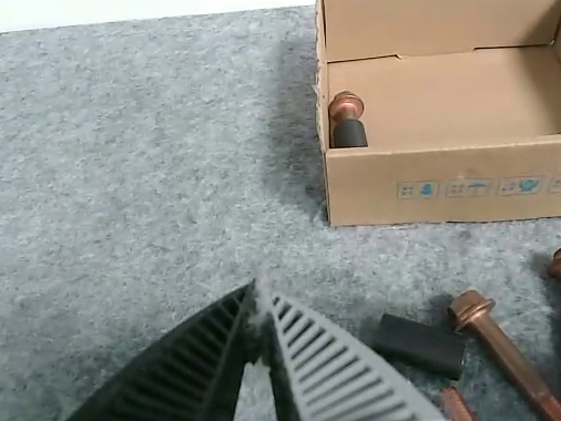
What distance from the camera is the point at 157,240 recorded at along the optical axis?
25.7cm

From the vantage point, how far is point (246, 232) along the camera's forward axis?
25.4 cm

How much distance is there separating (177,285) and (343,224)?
8.5cm

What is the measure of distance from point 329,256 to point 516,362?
89 millimetres

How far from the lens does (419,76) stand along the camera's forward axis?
0.32 metres

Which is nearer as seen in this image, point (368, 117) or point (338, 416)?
point (338, 416)

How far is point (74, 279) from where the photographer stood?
246 millimetres

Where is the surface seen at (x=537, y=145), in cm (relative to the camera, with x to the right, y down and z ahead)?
(10.4, -2.6, 20.5)

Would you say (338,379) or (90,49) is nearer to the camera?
(338,379)

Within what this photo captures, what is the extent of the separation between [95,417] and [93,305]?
0.16m

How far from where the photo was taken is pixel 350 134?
0.893ft

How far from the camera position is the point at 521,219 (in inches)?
9.53

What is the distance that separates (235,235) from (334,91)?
0.418 ft

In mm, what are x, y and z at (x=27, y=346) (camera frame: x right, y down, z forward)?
(-113, 61, 224)

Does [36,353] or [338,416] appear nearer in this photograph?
[338,416]

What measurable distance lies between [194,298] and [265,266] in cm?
3.6

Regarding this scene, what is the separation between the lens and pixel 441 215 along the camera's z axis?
0.24 metres

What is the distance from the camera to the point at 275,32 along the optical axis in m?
0.38

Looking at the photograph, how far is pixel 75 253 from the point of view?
0.26 metres

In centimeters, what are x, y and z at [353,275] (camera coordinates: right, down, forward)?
(3.4, 3.0, 23.1)

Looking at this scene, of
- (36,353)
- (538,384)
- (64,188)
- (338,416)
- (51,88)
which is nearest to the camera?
(338,416)

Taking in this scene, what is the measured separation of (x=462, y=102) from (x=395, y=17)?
0.07 m

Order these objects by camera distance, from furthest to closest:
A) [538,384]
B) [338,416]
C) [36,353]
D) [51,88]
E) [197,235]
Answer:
1. [51,88]
2. [197,235]
3. [36,353]
4. [538,384]
5. [338,416]
